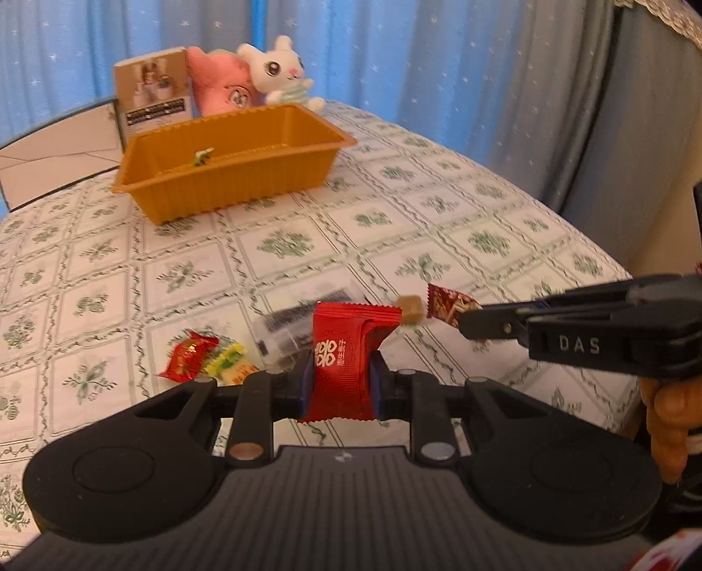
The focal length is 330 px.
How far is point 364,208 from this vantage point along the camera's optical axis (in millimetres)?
373

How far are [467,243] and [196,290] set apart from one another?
0.276 metres

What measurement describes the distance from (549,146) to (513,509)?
131.0 centimetres

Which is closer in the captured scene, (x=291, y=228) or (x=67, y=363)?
(x=67, y=363)

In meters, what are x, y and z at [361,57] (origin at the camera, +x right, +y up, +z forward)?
(0.053, 0.619, 0.769)

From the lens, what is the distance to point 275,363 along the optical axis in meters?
0.206

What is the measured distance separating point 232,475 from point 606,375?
0.303m

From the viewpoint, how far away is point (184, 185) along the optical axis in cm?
30.3

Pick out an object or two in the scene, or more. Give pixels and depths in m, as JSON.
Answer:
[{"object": "red snack packet", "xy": [349, 351], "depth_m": 0.140}, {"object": "white bunny plush", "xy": [281, 72], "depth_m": 0.508}, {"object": "pink plush", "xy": [219, 85], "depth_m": 0.501}, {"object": "tablecloth", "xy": [438, 228], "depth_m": 0.354}, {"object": "yellow candy", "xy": [230, 364], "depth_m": 0.206}, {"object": "brown caramel cube", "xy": [412, 307], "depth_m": 0.250}]

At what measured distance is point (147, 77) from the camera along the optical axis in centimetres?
40.7

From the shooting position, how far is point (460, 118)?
3.165ft

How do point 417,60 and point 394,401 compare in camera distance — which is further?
point 417,60

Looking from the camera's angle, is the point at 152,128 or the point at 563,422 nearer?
the point at 563,422

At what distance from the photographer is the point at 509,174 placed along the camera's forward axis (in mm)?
1120

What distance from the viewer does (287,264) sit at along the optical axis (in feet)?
0.973

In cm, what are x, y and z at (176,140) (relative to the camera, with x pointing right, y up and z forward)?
(-25.1, 20.7, 41.9)

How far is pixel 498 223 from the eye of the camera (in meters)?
0.370

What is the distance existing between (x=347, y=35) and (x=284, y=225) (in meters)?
0.715
